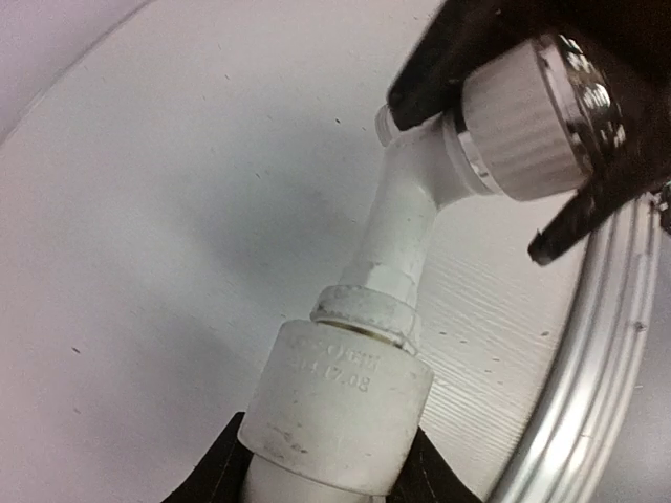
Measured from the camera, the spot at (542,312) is 0.275 m away.
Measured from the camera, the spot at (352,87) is 0.367 m away.
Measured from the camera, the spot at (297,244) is 0.300 m away.
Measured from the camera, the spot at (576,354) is 0.254 m away.
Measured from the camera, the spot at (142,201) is 0.318 m away.
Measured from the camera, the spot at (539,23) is 0.074 m away.
